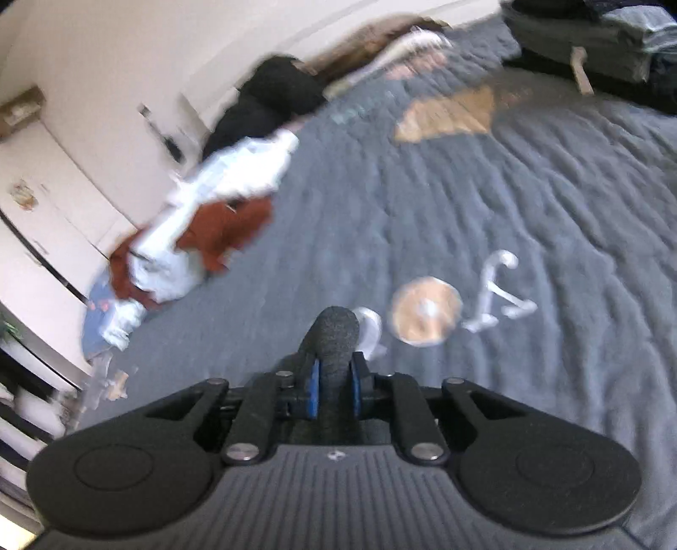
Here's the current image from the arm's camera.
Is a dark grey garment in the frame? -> yes
